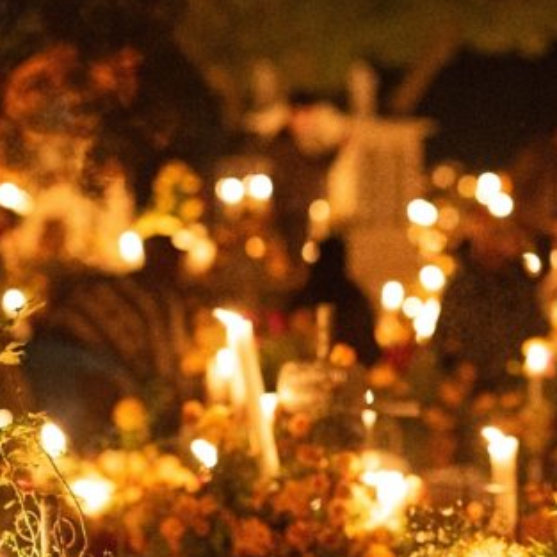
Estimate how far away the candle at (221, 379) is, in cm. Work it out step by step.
Edges: (222, 346), (237, 404)
Physical span ≈ 30.0 cm
Apparent span = sqrt((237 - 222)^2 + (404 - 346)^2) = 60 px
Focal length ≈ 1880 px
Distance from the camera = focal length * physical span / apparent span = 1880 * 30.0 / 60 = 940.0 cm
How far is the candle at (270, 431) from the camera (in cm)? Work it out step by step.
Edges: (269, 392), (272, 476)
Physical span ≈ 33.4 cm
Apparent span = sqrt((272 - 269)^2 + (476 - 392)^2) = 84 px
Distance from the camera = focal length * physical span / apparent span = 1880 * 33.4 / 84 = 747.5 cm
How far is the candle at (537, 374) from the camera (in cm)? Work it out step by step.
Edges: (537, 339), (537, 409)
Physical span ≈ 37.2 cm
Apparent span = 409 - 339 = 70 px
Distance from the camera = focal length * physical span / apparent span = 1880 * 37.2 / 70 = 999.1 cm
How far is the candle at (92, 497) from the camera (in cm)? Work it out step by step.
Edges: (70, 487), (115, 487)
Physical span ≈ 18.8 cm
Apparent span = 115 - 70 = 45 px
Distance from the camera = focal length * physical span / apparent span = 1880 * 18.8 / 45 = 785.4 cm
